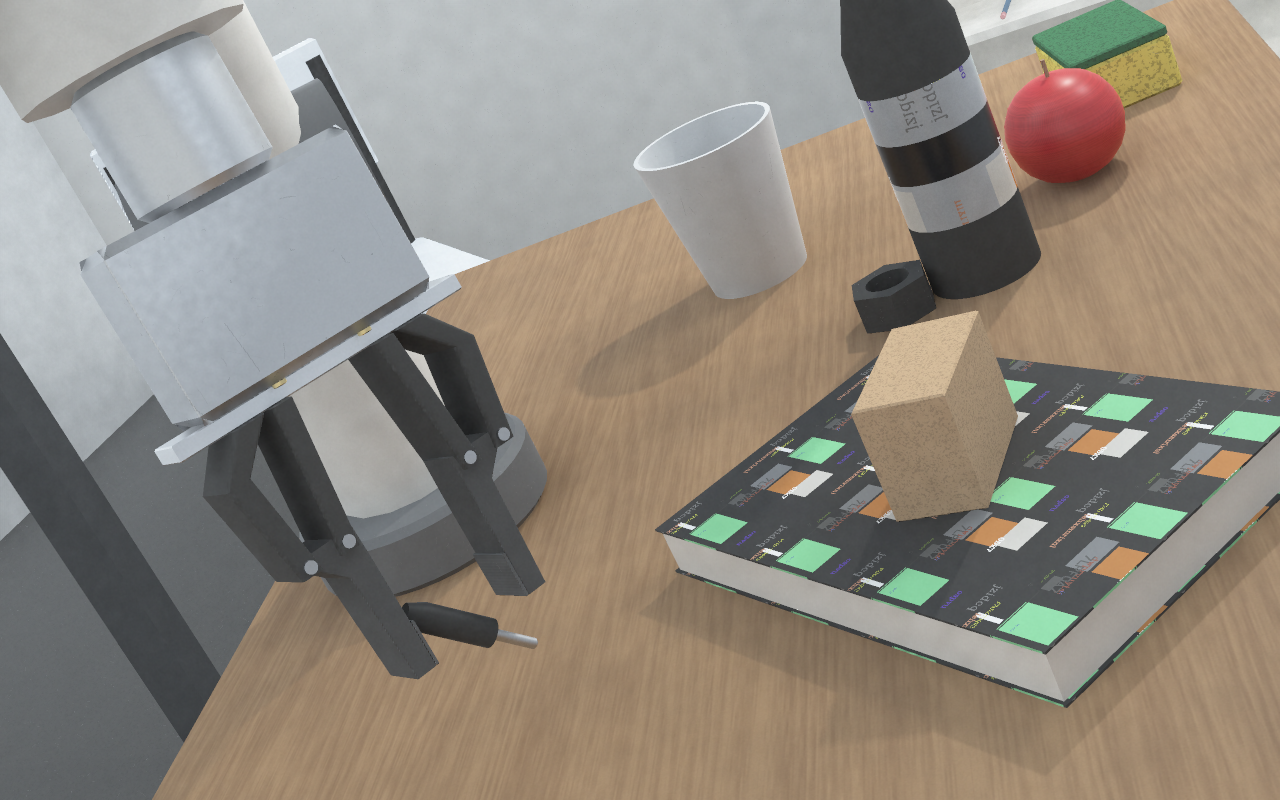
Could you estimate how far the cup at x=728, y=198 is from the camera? About 0.953 m
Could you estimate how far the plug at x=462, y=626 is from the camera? About 0.551 m
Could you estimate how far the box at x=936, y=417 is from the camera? About 0.608 m
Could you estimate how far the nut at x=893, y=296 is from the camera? About 0.846 m
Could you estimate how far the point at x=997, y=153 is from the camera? About 0.831 m
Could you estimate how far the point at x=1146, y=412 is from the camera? About 0.635 m
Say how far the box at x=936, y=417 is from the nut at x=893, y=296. About 0.246 m
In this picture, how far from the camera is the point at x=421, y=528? About 0.808 m
